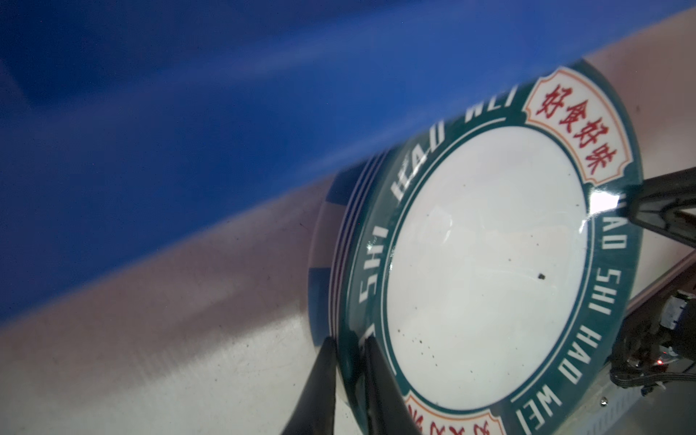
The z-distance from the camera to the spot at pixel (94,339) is 4 inches.
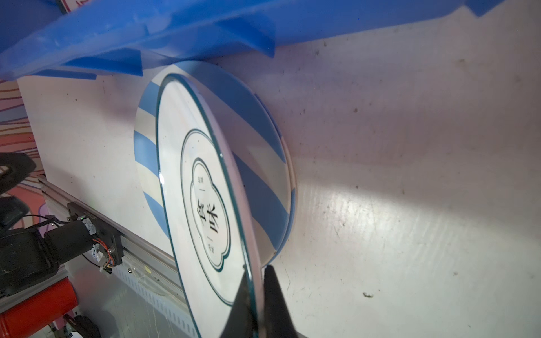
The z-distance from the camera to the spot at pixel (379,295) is 6 inches.
